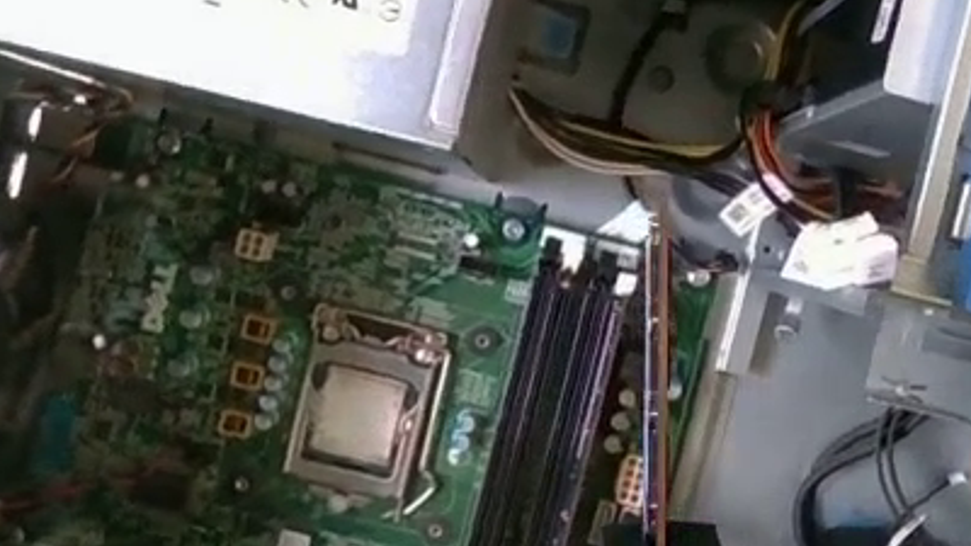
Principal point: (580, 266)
### Give the processor socket's coordinates in the camera frame, in meters, with axes x right, y down, z forward.
(-0.080, 0.055, 0.357)

